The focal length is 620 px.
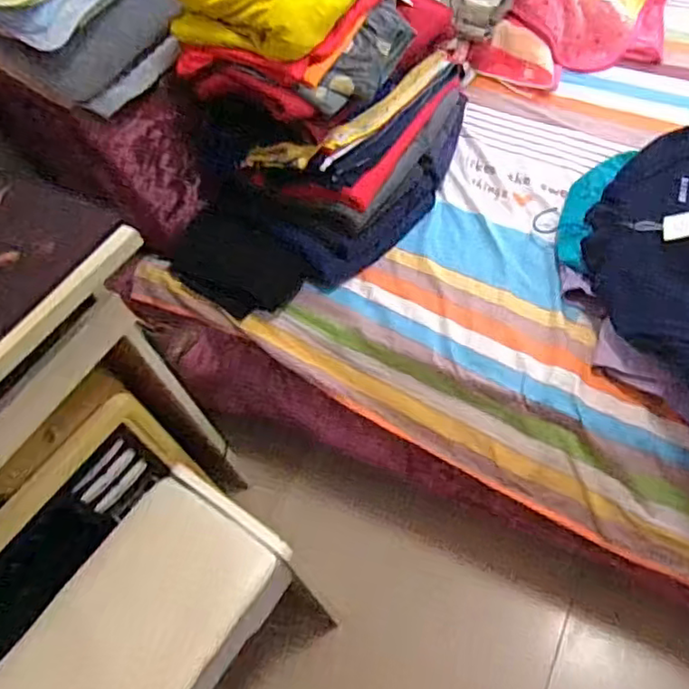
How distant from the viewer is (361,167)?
3.270 ft

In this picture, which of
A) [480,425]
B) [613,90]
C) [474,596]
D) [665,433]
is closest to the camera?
[665,433]

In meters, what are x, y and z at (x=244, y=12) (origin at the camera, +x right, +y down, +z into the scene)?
(-0.144, -0.472, 0.852)

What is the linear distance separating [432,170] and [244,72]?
1.256 feet

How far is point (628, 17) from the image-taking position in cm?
128.3

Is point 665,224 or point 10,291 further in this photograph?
point 665,224

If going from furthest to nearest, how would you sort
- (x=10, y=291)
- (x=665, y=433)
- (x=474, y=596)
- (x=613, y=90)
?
(x=613, y=90), (x=474, y=596), (x=665, y=433), (x=10, y=291)

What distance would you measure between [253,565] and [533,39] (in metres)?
1.15

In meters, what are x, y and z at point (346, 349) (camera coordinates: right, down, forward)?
(0.006, 0.005, 1.060)

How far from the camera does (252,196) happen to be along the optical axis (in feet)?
3.48

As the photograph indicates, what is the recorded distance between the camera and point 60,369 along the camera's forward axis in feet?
2.67

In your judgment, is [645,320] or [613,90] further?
[613,90]

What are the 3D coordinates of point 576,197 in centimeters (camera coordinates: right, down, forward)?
(41.0, -25.8, 103.9)

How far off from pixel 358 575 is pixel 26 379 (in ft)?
2.20

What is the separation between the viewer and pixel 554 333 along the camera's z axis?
3.157ft

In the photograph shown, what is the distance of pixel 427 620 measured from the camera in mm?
1121

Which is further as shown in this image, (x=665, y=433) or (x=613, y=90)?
(x=613, y=90)

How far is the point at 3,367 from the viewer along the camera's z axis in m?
0.71

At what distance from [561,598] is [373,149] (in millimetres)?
814

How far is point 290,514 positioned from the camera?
1270mm

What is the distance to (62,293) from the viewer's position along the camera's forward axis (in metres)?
0.73

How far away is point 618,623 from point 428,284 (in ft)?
2.12

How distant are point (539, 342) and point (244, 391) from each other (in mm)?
552
